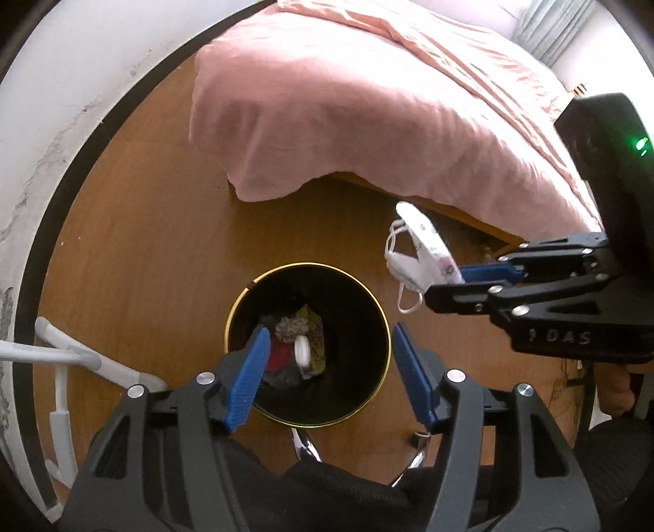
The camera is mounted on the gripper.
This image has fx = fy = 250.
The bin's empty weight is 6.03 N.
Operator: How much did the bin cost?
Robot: I can't tell the bin's price from the photo.
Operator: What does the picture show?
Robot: A bedroom floor seen from above, with a round bin holding some rubbish, a bed, and a gripper holding a face mask.
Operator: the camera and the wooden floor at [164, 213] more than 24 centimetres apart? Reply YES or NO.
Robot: YES
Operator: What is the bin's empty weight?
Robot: The bin's empty weight is 6.03 N.
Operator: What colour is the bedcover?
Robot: The bedcover is pink.
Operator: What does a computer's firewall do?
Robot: A firewall filters network traffic to block unwanted connections.
